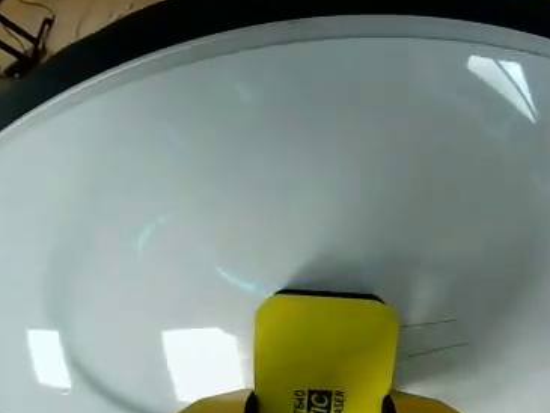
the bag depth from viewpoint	Not in this picture
